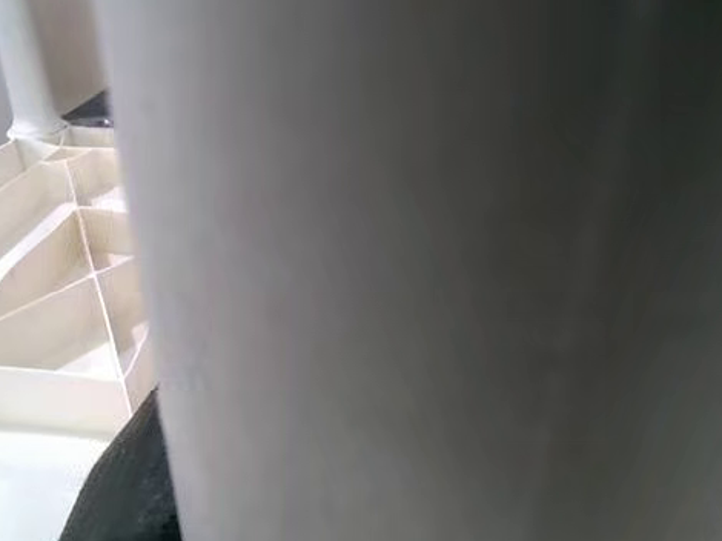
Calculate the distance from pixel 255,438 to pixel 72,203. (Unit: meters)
Around 0.325 meters.
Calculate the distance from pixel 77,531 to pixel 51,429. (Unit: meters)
Around 0.165 meters.
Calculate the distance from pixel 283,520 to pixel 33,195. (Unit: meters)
Around 0.318 meters.
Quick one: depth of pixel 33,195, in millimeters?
323 millimeters from the camera.
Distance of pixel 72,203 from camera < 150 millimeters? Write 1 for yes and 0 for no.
0
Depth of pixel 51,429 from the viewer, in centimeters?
About 20.2 centimeters.
